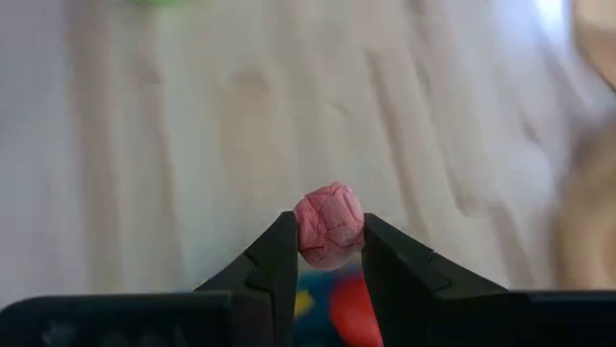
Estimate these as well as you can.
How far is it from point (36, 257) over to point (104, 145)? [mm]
Roughly 96 millimeters
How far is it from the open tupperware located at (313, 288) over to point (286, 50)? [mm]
Roughly 198 millimeters
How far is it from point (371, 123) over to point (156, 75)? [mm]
Roughly 186 millimeters
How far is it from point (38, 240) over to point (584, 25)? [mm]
Roughly 504 millimeters
